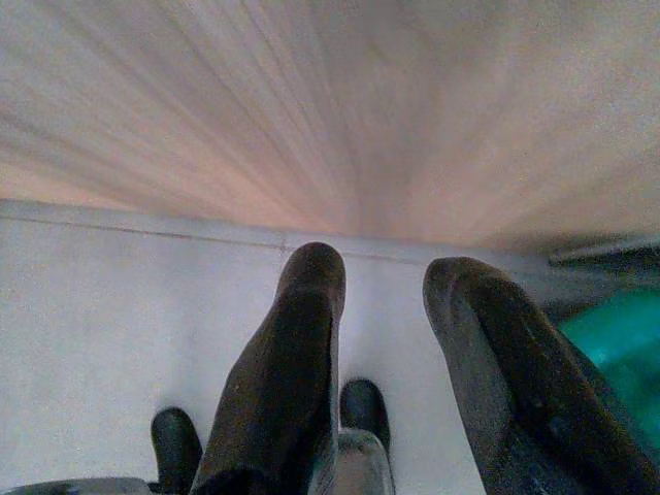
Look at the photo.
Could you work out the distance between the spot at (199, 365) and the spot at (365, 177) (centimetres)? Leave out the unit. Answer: 51.0
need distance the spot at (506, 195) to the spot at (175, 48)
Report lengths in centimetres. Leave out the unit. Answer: 23.3
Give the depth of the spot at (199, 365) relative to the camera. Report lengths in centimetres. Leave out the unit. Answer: 66.2
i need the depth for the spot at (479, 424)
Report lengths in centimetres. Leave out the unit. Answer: 7.3
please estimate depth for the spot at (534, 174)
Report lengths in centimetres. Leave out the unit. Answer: 23.3
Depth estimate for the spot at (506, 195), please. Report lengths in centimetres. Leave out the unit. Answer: 29.0
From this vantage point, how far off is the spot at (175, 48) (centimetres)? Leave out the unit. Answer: 13.9
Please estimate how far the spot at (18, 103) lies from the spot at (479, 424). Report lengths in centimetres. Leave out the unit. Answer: 25.0
